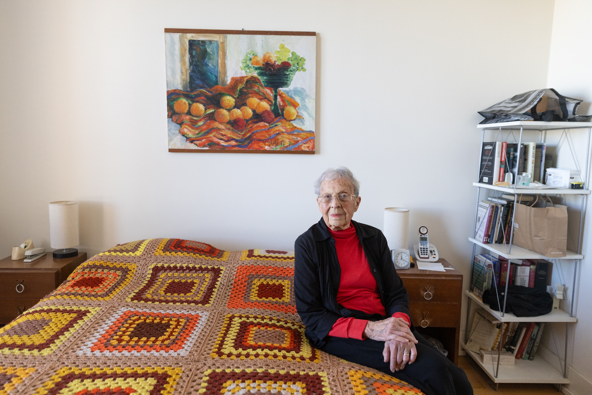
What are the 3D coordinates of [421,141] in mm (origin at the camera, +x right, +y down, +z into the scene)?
(862, -381, 2617)

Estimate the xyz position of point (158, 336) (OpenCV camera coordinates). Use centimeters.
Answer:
(-58, 59, 161)

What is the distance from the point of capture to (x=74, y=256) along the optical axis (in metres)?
2.53

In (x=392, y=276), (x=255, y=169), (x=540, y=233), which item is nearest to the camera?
(x=392, y=276)

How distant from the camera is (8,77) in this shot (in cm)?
251

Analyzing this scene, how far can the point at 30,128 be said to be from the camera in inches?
101

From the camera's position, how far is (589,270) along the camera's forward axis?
216 cm

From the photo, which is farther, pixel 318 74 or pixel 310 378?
pixel 318 74

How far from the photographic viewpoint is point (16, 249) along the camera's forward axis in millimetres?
2434

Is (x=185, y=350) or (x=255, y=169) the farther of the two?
(x=255, y=169)

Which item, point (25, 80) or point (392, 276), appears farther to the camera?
point (25, 80)

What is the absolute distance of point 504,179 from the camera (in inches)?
93.4

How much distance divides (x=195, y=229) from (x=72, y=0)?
1.67 m

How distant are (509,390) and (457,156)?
1496 millimetres

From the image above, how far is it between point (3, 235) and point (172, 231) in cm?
117

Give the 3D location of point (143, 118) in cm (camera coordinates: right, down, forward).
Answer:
(-102, -53, 257)

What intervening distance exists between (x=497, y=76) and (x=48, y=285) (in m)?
3.14

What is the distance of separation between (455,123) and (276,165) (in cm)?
125

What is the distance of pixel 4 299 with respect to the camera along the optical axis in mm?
2275

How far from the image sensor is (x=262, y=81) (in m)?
2.52

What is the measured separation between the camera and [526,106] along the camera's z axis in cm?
223

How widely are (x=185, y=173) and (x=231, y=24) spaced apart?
3.37 ft

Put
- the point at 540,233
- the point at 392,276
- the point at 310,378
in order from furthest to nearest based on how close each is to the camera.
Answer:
the point at 540,233, the point at 392,276, the point at 310,378
